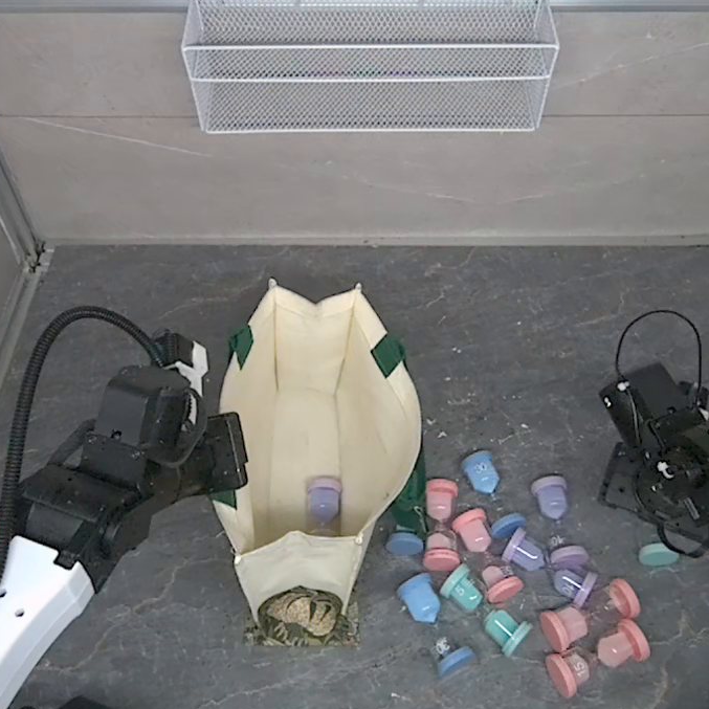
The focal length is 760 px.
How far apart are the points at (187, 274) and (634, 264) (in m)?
0.71
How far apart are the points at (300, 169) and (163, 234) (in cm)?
26.9
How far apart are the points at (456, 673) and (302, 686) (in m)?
0.17
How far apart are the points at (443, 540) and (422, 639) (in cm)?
11.1
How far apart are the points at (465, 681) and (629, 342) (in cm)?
53.6
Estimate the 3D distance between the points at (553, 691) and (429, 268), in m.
0.62
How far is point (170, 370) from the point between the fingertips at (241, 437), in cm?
14.9
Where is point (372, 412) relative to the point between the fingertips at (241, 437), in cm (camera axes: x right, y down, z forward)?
13.6, -1.4, 9.1
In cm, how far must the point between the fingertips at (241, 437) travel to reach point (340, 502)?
20.2
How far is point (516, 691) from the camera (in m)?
0.81
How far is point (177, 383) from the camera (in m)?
0.59
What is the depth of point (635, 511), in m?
0.76
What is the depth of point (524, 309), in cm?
115.0
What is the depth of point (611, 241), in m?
1.24
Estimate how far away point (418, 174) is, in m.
1.12
